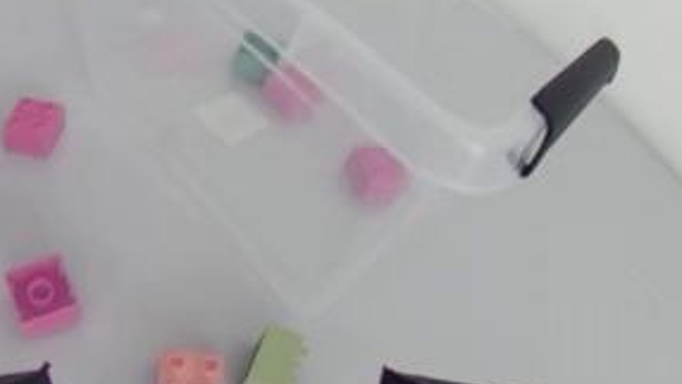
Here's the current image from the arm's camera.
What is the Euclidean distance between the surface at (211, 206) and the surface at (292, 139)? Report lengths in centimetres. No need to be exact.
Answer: 11 centimetres
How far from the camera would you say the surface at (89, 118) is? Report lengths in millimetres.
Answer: 331 millimetres
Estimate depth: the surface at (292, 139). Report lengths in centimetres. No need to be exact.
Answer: 22 centimetres
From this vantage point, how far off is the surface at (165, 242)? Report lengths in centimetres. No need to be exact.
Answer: 30 centimetres
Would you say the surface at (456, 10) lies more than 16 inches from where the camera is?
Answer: nope
